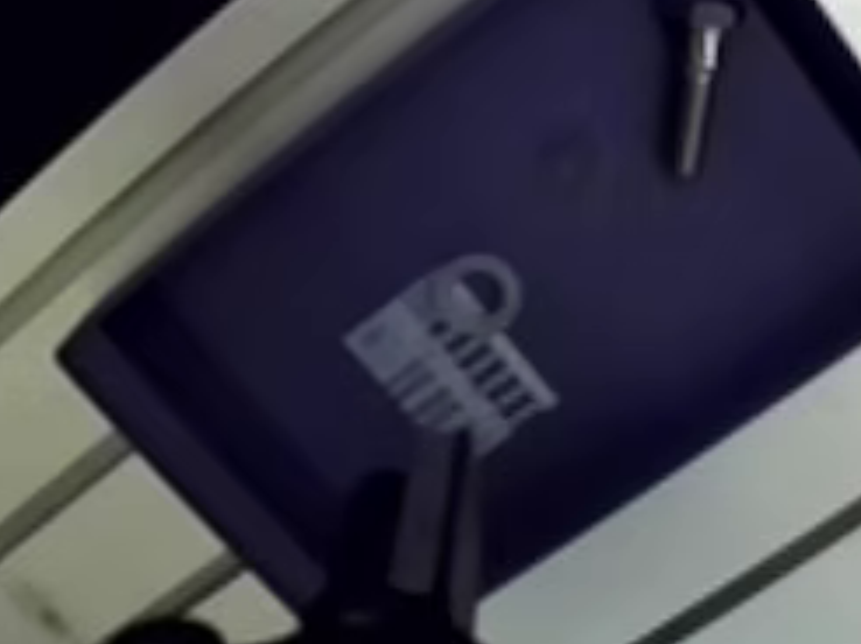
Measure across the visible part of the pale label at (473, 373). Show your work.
Actual size: about 5.1 cm
Edge pixels: (411, 284), (516, 433)
Apparent size = sqrt((516 - 411)^2 + (433 - 284)^2) = 182 px
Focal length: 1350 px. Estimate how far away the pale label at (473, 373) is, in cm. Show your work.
Depth = focal length * actual size / apparent size = 1350 * 5.1 / 182 = 37.8 cm
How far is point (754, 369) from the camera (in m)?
0.365
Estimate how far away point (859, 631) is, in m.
0.405
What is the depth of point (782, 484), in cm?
38.5
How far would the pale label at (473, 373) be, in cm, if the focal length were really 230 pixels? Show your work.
Depth = focal length * actual size / apparent size = 230 * 5.1 / 182 = 6.4 cm
